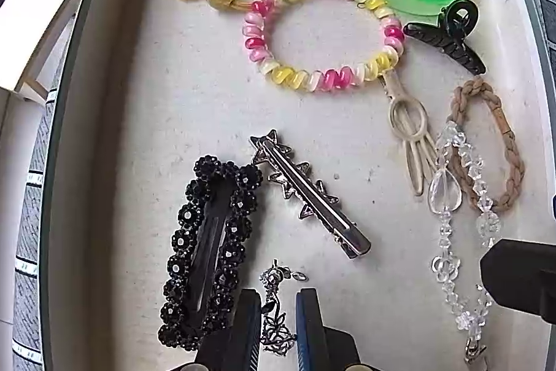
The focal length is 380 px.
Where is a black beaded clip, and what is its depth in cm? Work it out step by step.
Location: (209, 251)
Endpoints: (185, 350), (229, 160)
Apparent span = √((229 - 185)² + (350 - 160)²) = 195 px
Actual span ≈ 8.2 cm
Depth = focal length · actual span / apparent span = 380 · 8.2 / 195 = 16.0 cm
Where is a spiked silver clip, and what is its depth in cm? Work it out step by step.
Location: (307, 196)
Endpoints: (258, 137), (360, 256)
Apparent span = √((360 - 258)² + (256 - 137)²) = 157 px
Actual span ≈ 6.5 cm
Depth = focal length · actual span / apparent span = 380 · 6.5 / 157 = 15.7 cm
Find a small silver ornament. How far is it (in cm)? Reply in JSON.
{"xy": [277, 328], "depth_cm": 15.1}
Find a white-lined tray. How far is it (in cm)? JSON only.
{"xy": [92, 42], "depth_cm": 14.2}
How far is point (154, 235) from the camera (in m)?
0.156
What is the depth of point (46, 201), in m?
0.123
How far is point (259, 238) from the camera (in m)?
0.156
